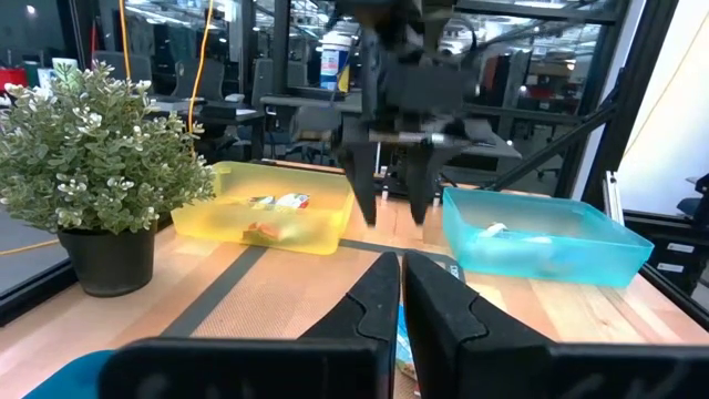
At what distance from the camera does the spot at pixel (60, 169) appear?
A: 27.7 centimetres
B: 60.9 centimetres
A
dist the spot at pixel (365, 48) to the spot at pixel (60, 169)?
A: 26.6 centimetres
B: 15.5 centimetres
A
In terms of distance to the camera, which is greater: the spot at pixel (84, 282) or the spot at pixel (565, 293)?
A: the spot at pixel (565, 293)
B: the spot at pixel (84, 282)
A
